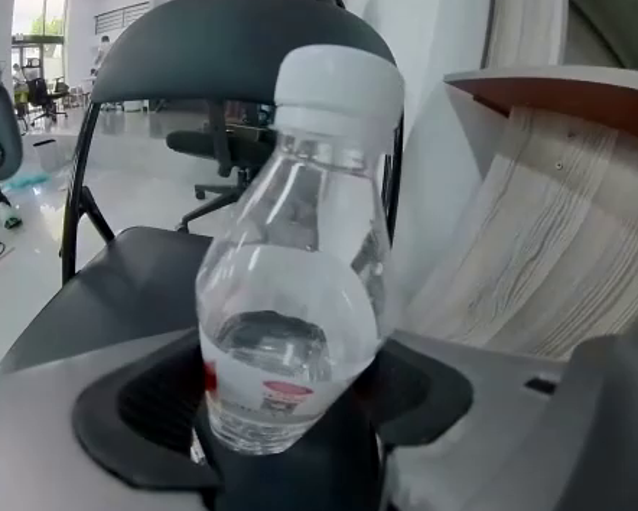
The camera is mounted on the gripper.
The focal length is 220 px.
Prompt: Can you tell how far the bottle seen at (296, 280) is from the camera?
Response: 5.2 centimetres.

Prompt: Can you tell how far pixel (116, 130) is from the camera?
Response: 164.7 centimetres.

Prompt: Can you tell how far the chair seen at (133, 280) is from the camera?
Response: 22.0 centimetres.

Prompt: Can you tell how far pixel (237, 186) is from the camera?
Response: 103.4 centimetres.

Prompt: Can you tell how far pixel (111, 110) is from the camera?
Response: 209.8 centimetres.

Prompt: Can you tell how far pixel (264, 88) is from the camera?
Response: 20.9 centimetres.

